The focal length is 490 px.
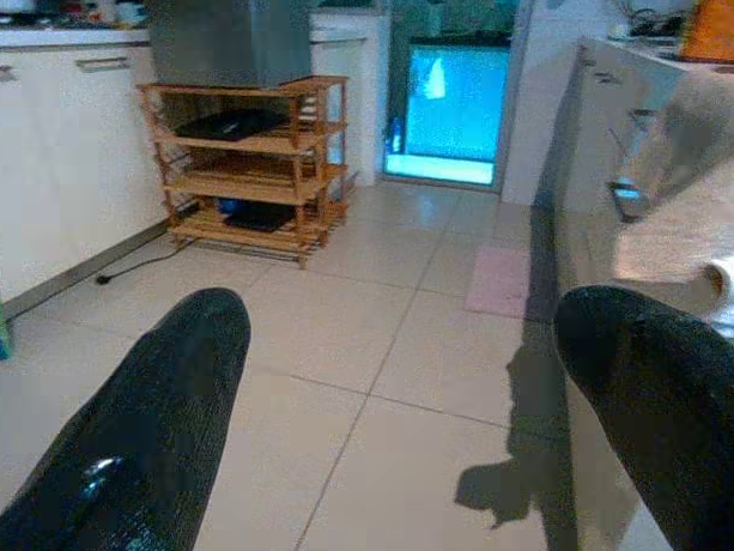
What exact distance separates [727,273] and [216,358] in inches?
14.81

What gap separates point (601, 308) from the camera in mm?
89

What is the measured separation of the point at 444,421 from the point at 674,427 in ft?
3.468

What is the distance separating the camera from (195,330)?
0.079 metres

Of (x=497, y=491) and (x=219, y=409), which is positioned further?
(x=497, y=491)

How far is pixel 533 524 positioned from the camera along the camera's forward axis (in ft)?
2.837

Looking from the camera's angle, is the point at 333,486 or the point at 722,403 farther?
the point at 333,486

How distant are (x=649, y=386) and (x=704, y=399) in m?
0.011

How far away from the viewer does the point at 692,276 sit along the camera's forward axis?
0.338 m

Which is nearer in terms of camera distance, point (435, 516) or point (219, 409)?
point (219, 409)

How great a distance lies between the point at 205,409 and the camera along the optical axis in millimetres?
77

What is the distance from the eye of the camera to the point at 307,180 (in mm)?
1729

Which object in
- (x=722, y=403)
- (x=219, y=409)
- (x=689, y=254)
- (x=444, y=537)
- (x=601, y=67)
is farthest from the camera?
(x=601, y=67)

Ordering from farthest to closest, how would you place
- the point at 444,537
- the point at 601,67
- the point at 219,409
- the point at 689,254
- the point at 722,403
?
the point at 601,67 > the point at 444,537 > the point at 689,254 > the point at 219,409 > the point at 722,403

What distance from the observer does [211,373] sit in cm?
8.1

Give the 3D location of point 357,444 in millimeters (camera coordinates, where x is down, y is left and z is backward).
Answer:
(353, 19, -1013)

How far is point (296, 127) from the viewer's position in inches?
57.32

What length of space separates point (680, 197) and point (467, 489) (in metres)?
0.734

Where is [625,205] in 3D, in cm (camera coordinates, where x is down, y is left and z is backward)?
(-10.0, -37.0, -69.2)

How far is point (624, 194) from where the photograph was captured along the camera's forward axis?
72.4 cm

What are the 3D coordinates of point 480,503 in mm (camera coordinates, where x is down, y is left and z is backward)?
(423, -211, -899)

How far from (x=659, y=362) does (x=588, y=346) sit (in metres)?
0.020

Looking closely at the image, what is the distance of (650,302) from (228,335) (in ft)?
0.250
